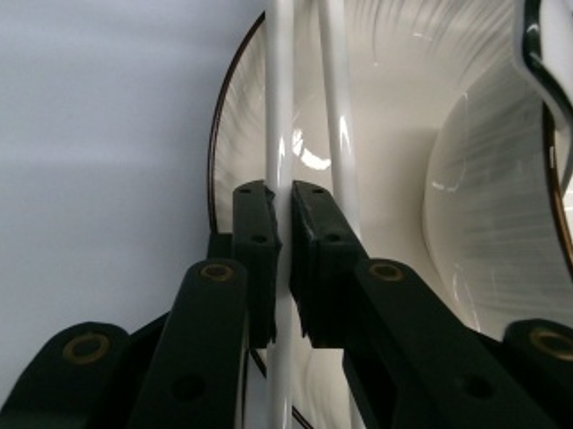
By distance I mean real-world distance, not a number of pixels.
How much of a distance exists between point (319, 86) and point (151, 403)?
0.125 meters

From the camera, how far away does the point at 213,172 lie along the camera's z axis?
0.318 ft

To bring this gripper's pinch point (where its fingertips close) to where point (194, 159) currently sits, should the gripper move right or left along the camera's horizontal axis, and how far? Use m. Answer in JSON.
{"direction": "left", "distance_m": 0.031}

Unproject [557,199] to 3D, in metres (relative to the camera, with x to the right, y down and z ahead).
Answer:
(0.054, -0.003, 0.083)

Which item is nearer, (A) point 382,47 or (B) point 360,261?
(B) point 360,261

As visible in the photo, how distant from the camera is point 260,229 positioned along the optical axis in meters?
0.083

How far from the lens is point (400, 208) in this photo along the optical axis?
154mm

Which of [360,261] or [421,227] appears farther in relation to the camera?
[421,227]

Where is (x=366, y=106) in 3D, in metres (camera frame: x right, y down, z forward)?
(0.031, -0.042, 0.155)

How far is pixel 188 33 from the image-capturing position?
138 millimetres

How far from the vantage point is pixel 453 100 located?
0.175 metres

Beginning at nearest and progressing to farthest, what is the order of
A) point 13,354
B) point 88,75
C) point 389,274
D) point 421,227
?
point 389,274, point 13,354, point 88,75, point 421,227

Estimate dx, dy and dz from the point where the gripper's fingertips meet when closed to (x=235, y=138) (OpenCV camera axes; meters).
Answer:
(-0.015, -0.024, 0.000)

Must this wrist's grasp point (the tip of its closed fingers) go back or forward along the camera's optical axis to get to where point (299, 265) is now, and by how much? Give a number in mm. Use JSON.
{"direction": "back", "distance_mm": 23}

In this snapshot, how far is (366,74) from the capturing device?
156mm

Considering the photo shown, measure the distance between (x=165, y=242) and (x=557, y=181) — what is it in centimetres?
10.2

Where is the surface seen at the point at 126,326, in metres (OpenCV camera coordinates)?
(-0.048, 0.033, 0.111)

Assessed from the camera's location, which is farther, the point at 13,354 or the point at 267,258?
the point at 13,354

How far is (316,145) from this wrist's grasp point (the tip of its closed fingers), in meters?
0.042

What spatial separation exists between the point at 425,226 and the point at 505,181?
0.126 ft

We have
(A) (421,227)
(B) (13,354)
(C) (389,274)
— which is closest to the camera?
(C) (389,274)

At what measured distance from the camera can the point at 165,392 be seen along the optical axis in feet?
0.153

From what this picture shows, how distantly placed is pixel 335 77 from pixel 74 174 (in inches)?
3.28

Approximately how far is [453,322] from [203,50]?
122 millimetres

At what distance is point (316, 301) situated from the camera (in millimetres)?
79

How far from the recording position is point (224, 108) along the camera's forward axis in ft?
0.339
